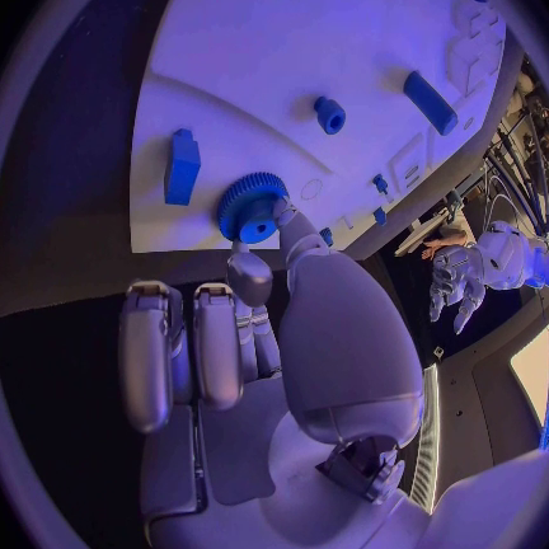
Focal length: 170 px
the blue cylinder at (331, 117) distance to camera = 65 millimeters
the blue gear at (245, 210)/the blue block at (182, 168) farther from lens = the blue gear
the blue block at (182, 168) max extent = 30 millimeters
